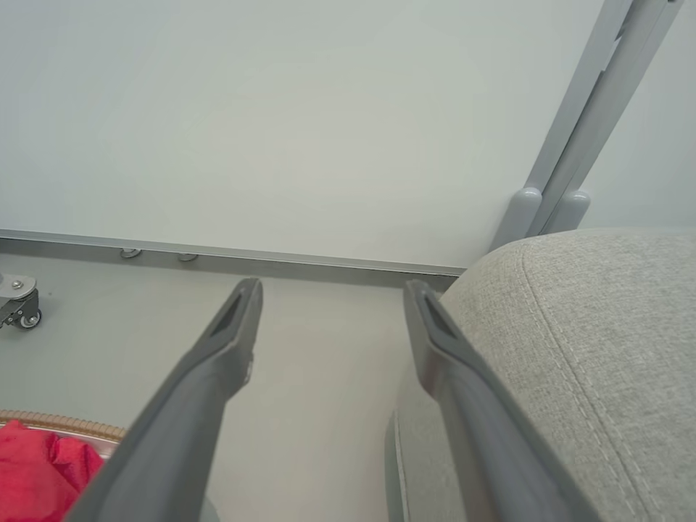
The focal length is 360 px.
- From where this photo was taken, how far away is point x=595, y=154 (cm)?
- It's about 47.7 centimeters away.
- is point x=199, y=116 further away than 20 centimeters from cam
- Yep
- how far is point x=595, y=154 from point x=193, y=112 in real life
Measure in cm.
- The distance is about 52.3 centimeters.
